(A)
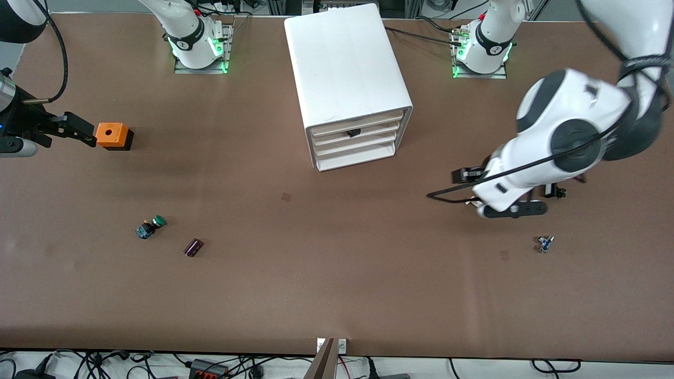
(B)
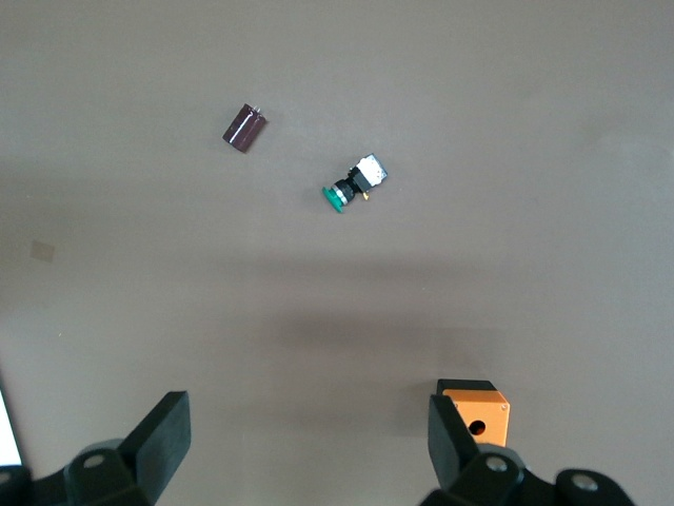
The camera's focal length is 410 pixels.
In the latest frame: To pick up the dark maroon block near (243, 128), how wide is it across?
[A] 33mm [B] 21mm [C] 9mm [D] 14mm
A

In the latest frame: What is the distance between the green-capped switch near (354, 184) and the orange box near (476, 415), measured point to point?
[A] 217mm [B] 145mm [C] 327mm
C

